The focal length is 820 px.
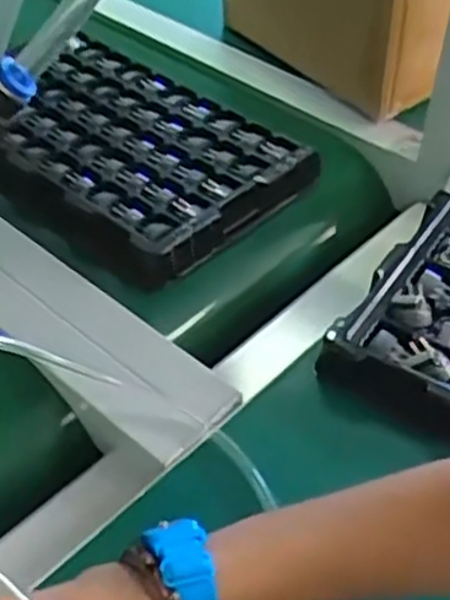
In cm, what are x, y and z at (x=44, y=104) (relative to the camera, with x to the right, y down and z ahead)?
(-17.7, -19.0, 80.5)

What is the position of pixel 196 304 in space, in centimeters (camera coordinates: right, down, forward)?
(-3.0, 0.5, 85.1)

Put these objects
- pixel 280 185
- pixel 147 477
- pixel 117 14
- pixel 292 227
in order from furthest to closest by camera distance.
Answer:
pixel 117 14
pixel 292 227
pixel 280 185
pixel 147 477

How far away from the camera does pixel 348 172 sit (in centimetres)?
75.5

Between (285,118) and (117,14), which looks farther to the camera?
(117,14)

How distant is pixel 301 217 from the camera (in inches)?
31.15

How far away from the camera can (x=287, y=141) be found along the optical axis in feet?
2.487

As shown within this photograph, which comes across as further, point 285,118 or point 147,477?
point 285,118

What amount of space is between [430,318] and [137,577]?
0.302m

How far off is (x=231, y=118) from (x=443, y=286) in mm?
270

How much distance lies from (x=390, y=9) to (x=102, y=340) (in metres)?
0.390

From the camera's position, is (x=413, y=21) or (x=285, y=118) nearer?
(x=413, y=21)

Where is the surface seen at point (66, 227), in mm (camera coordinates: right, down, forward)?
(-132, -60, 681)

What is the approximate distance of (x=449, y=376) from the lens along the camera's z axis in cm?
55.4

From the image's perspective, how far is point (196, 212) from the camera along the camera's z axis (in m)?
0.685

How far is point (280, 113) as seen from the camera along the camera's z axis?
0.832 meters

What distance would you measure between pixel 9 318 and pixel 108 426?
12.9 centimetres

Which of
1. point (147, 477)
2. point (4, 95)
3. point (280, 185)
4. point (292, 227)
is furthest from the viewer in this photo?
point (292, 227)

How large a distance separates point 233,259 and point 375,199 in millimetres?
149

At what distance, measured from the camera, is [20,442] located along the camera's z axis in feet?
1.961

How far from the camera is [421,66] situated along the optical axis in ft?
2.646

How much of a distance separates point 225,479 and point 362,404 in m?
0.111

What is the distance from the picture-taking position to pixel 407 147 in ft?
2.552
